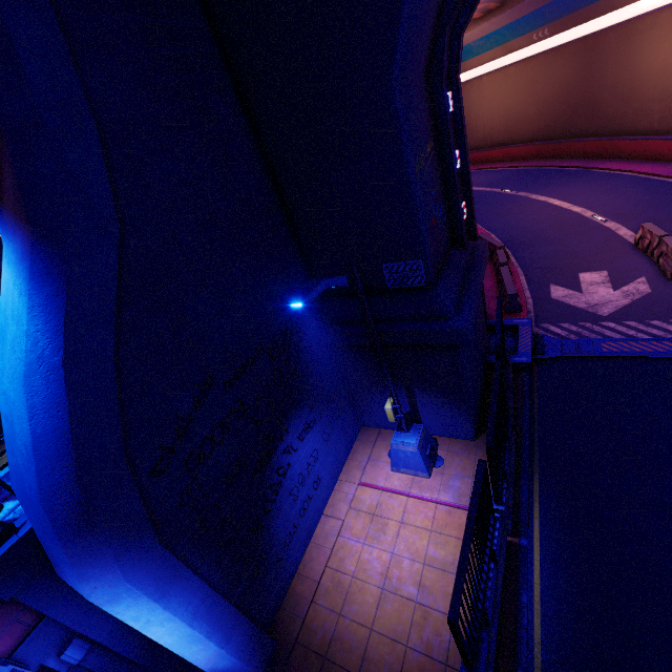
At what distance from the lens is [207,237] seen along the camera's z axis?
585 cm

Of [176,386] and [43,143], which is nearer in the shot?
[43,143]

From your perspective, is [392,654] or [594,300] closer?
[392,654]

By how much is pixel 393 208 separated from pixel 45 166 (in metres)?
5.28

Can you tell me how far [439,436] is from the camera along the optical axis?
954cm

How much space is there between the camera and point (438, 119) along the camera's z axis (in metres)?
7.61

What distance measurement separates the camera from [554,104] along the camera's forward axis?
89.1 ft

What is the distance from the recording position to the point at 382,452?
973 cm

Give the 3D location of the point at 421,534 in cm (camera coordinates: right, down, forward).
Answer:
(193, 448, 756)

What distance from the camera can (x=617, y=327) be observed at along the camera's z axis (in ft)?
36.1

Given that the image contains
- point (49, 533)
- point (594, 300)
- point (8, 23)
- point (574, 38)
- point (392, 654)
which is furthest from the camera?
point (574, 38)

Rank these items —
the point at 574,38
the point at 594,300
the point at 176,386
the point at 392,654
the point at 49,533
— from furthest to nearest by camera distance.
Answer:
the point at 574,38 → the point at 594,300 → the point at 392,654 → the point at 176,386 → the point at 49,533

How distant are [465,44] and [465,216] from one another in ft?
99.5

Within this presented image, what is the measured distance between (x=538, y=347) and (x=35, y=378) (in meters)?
12.5

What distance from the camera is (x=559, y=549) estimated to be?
670 centimetres

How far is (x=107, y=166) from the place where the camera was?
4508 mm

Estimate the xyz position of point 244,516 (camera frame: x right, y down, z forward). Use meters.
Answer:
(-1.77, 3.46, 6.46)

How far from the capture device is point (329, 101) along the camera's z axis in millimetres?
5977

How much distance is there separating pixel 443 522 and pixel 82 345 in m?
7.74

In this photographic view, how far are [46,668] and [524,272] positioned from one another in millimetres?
18967

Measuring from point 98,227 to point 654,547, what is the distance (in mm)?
10514

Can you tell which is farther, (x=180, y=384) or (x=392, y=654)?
(x=392, y=654)

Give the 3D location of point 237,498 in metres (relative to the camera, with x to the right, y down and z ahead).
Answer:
(-1.85, 3.06, 6.33)
